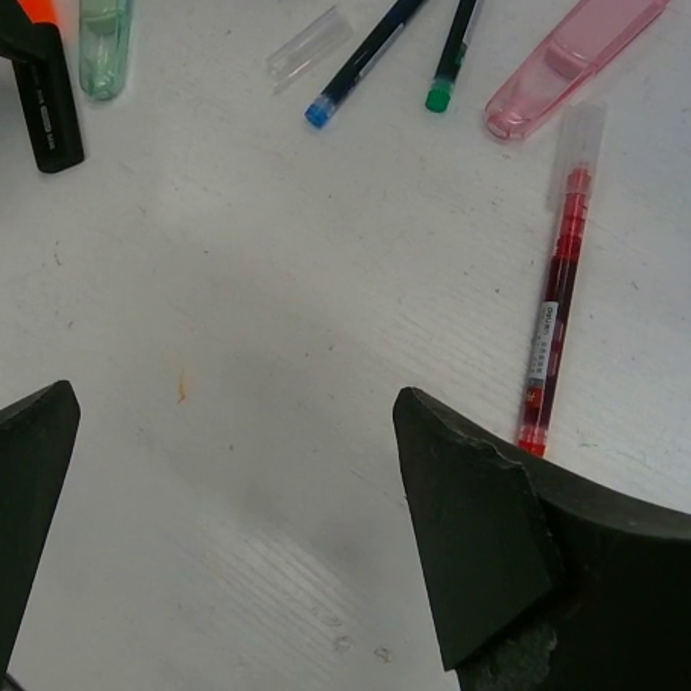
Q: Locate a red pen with one point. (Use not visible if it's out of view.)
A: (551,327)
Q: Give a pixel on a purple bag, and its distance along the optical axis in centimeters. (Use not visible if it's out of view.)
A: not visible
